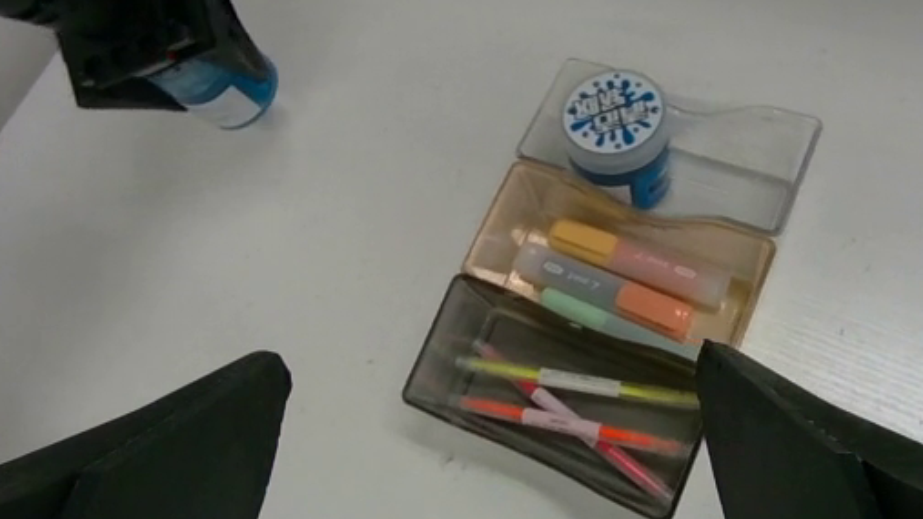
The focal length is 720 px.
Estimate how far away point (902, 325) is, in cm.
40.9
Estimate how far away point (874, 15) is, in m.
0.48
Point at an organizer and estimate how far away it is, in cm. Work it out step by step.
Location: (623, 248)
Endpoints: (535, 460), (677, 97)
Size in pixels = √((677 − 535)² + (460 − 97)²) = 390 px
True size ≈ 26.3 cm
Depth = focal length × true size ÷ size in pixels = 720 × 26.3 ÷ 390 = 48.6 cm
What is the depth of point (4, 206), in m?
0.62
